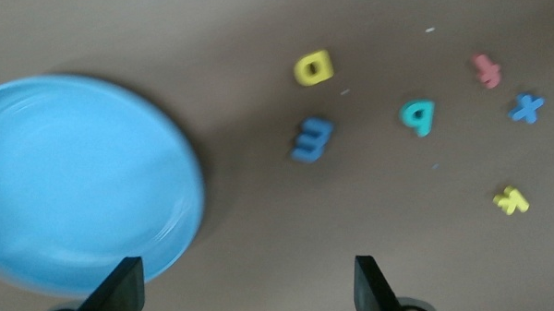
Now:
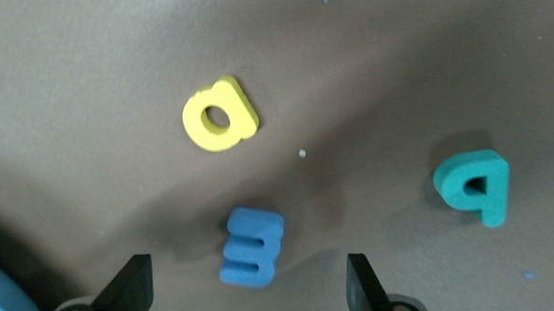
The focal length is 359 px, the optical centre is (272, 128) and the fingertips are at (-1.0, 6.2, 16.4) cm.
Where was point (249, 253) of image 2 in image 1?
[309, 141]
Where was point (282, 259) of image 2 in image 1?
[327, 145]
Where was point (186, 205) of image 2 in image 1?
[282, 113]
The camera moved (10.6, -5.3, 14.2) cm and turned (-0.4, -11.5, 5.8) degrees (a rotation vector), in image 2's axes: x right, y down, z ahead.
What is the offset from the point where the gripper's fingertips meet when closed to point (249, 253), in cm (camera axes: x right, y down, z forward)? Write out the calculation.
Same point in image 1: (309, 141)
Lens distortion: small
With the camera's turn undone = (309, 141) rotated by (0.4, 11.5, -5.8) degrees = (385, 131)
Shift in x = 385 - 249 = 136 px
Pixels from centre = 385 - 272 = 113 px
Depth = (focal length * move right - pixels from centre * move ahead) / shift = (359 * 10.6 - 113 * 14.2) / 136 = (3805.4 - 1604.6) / 136 = 2200.8 / 136 = 16.2 cm
Right of the camera = (x - centre x) * depth / focal length = (249 - 272) * 16.2 / 359 = -1.0 cm
Down from the camera = (y - centre y) * depth / focal length = (253 - 128) * 16.2 / 359 = 5.6 cm
From the fingertips = (right, down, depth) - fingertips = (-1.0, 5.6, 16.2) - (-1.0, 6.2, 16.4) = (0.0, -0.6, -0.2) cm
Between the fingers? yes
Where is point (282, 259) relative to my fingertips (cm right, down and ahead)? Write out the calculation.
Same point in image 1: (327, 145)
Lens distortion: small
With the camera's turn undone = (327, 145) rotated by (0.4, 11.5, -5.8) degrees = (405, 134)
Shift in y = 134 - 259 = -125 px
Pixels from centre = 134 - 128 = 6 px
Depth = (focal length * move down - pixels from centre * move ahead) / shift = (359 * (-5.3) - 6 * 14.2) / (-125) = (-1902.7 - 85.2) / (-125) = -1987.9 / (-125) = 15.9 cm
Right of the camera = (x - centre x) * depth / focal length = (282 - 272) * 15.9 / 359 = 0.4 cm
Down from the camera = (y - centre y) * depth / focal length = (259 - 128) * 15.9 / 359 = 5.8 cm
From the fingertips = (right, down, depth) - fingertips = (0.4, 5.8, 15.9) - (-1.0, 6.2, 16.4) = (1.4, -0.4, -0.5) cm
Between the fingers? yes
